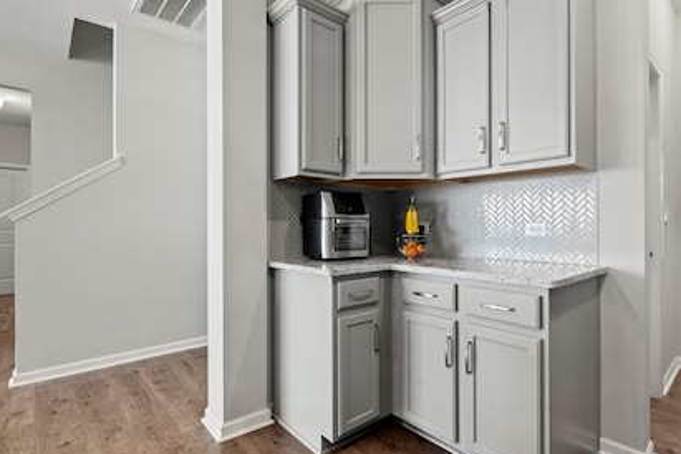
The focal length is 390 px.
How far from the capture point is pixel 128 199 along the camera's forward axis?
144 inches

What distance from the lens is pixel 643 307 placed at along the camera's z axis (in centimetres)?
166

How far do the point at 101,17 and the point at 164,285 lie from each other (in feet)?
7.67

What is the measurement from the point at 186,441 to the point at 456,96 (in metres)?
2.39

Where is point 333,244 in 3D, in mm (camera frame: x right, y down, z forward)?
(-10, 103, 2368)

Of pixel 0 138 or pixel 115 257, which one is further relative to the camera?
pixel 0 138

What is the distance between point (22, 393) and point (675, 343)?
15.5 feet

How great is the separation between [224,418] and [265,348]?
1.32 feet

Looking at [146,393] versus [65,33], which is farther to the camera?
[65,33]

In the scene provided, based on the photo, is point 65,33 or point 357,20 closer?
point 357,20

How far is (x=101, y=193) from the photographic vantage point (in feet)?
11.7

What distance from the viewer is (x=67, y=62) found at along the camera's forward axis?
4.60 metres

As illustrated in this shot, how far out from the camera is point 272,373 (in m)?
2.46

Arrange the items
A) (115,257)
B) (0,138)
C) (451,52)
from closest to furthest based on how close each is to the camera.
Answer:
1. (451,52)
2. (115,257)
3. (0,138)

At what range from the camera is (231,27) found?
2.28 meters

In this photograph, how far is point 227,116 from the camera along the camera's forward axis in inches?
89.7

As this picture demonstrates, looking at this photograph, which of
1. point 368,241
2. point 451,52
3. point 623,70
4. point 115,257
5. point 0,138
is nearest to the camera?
point 623,70

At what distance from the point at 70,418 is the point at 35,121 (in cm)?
332

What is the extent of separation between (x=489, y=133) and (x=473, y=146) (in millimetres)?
114

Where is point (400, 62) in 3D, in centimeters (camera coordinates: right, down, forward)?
(37, -96, 223)

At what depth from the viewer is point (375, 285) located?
208 centimetres

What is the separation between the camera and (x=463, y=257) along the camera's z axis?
2467 mm

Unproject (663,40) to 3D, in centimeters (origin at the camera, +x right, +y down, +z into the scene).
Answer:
(228, -131, 244)
